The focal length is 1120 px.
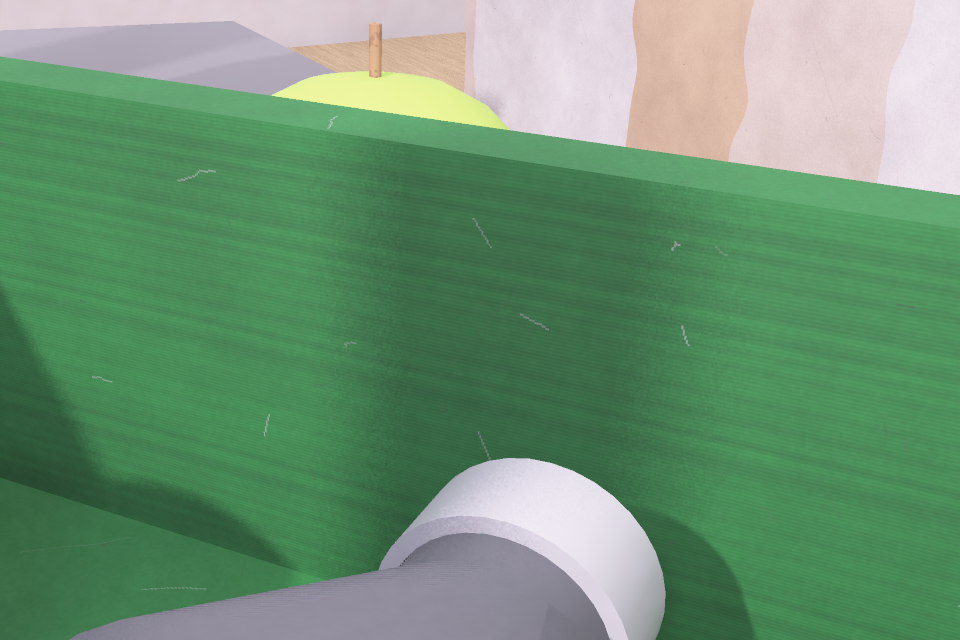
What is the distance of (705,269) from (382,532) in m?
0.066

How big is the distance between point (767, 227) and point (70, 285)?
108mm

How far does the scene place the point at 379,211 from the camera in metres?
0.148

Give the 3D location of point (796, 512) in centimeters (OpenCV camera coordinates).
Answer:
(3.9, 2.4, 13.9)

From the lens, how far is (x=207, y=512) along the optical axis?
0.181 m

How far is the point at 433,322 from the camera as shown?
151mm

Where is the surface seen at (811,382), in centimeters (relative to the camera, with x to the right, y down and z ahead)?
(3.9, 0.7, 13.2)

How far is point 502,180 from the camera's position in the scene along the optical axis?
13.9 cm

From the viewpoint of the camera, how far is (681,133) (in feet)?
1.940

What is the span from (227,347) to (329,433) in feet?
0.066

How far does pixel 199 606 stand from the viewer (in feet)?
0.277

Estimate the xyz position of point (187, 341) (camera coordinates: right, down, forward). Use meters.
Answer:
(-0.044, 0.003, 0.170)

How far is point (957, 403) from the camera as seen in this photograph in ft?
0.414

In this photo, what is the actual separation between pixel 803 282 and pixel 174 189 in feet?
0.289

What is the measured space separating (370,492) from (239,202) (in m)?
0.046

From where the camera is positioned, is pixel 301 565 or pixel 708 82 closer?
pixel 301 565

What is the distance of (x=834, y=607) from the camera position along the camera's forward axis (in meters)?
0.142

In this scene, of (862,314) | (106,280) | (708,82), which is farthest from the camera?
(708,82)

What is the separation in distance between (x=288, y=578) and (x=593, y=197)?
0.082 m

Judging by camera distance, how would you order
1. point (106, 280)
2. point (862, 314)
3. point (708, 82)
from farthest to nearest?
point (708, 82) > point (106, 280) > point (862, 314)

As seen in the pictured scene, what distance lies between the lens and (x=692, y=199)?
130mm

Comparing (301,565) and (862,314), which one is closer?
(862,314)
